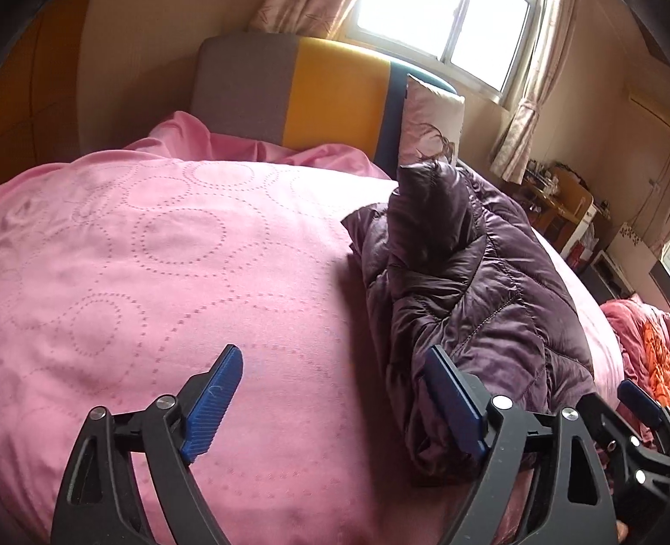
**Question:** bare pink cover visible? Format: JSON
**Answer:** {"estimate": true}

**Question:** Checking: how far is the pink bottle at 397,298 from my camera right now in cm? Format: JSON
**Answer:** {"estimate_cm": null}

